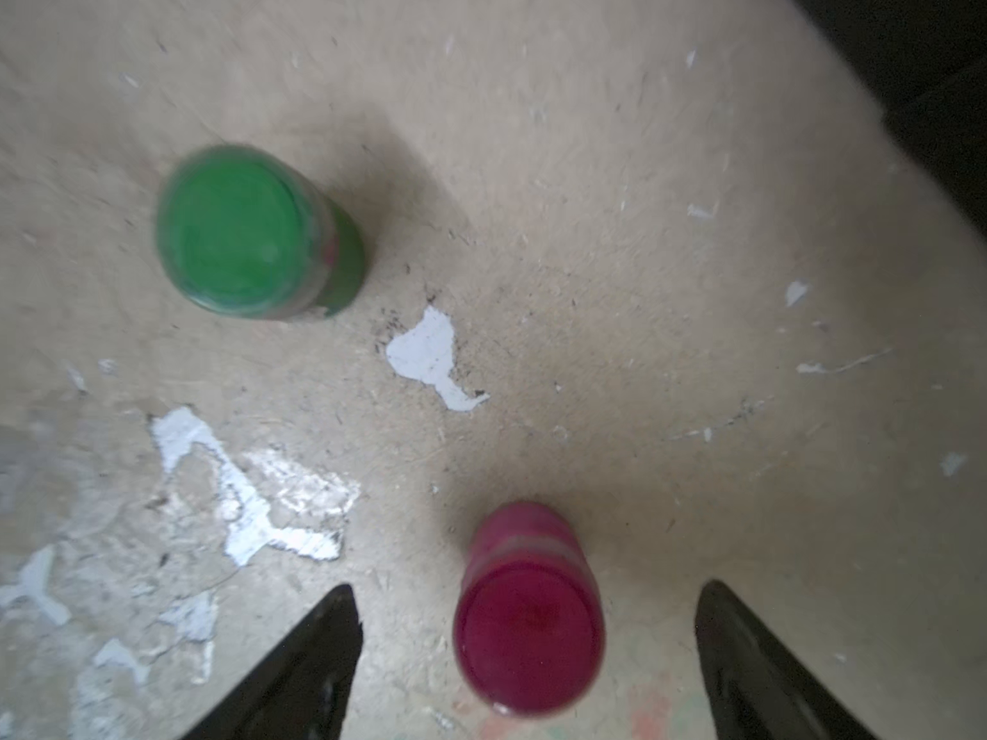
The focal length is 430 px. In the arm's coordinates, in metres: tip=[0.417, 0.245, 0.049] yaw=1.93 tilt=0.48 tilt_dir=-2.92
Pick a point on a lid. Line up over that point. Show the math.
Lid: pixel (530, 629)
Where the gripper would land: (527, 601)
Offset right in the image ≈ 0.001 m
Offset up in the image ≈ -0.006 m
Image right, in the arm's axes = (cos(yaw), sin(yaw)) = (cos(1.93), sin(1.93)) = (-0.352, 0.936)
Image up, in the arm's axes = (-sin(yaw), cos(yaw)) = (-0.936, -0.352)
Move = offset right × image right + offset up × image up = 0.001 × (-0.352, 0.936) + (-0.006) × (-0.936, -0.352) = (0.005, 0.003) m
Goal = tip + move = (0.417, 0.245) + (0.005, 0.003) = (0.422, 0.248) m
Length of the move = √(0.005² + 0.003²) = 0.006 m
Already lined up (within 0.02 m)? 0.006 < 0.02, so yes
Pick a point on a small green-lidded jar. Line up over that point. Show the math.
Small green-lidded jar: pixel (261, 253)
Where the gripper would land: (527, 601)
Offset right in the image ≈ -0.055 m
Offset up in the image ≈ 0.072 m
Image right, in the arm's axes = (cos(yaw), sin(yaw)) = (cos(1.93), sin(1.93)) = (-0.352, 0.936)
Image up, in the arm's axes = (-sin(yaw), cos(yaw)) = (-0.936, -0.352)
Move = offset right × image right + offset up × image up = -0.055 × (-0.352, 0.936) + 0.072 × (-0.936, -0.352) = (-0.048, -0.077) m
Goal = tip + move = (0.417, 0.245) + (-0.048, -0.077) = (0.369, 0.168) m
Length of the move = √((-0.048)² + (-0.077)²) = 0.091 m
Already lined up (within 0.02 m)? 0.091 ≥ 0.02, so no
